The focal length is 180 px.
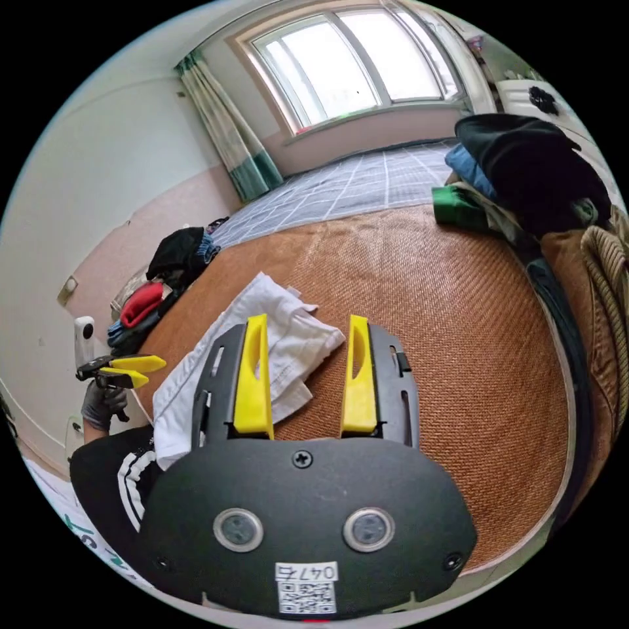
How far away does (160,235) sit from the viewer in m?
1.070

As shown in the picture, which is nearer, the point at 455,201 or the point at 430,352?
the point at 430,352

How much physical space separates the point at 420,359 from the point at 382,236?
28.8 cm

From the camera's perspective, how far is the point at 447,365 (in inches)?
6.46

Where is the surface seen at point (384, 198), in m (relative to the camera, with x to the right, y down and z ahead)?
(0.216, -0.384, 0.487)

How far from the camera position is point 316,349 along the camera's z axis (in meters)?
0.228

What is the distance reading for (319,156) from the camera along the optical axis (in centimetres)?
143.8

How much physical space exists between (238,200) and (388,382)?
2386 mm

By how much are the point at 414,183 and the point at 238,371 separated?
769 mm

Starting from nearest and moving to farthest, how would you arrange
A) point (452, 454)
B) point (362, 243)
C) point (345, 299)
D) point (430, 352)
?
point (452, 454)
point (430, 352)
point (345, 299)
point (362, 243)

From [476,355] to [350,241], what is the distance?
33.4cm

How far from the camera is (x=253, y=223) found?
85.5cm

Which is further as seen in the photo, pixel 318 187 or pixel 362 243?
pixel 318 187

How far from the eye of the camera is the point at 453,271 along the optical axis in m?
0.231

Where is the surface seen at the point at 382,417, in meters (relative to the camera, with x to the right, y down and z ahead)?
(0.025, 0.037, 0.061)

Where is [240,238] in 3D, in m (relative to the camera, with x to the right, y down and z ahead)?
(-0.342, -0.366, 0.743)

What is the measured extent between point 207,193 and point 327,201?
1581 millimetres

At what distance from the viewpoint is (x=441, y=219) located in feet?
0.957

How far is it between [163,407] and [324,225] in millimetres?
606

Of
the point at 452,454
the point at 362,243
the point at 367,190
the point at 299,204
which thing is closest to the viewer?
the point at 452,454

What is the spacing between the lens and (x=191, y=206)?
1280 mm

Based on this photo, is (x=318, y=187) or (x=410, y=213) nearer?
(x=410, y=213)

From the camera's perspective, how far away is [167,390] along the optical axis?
11.66 inches
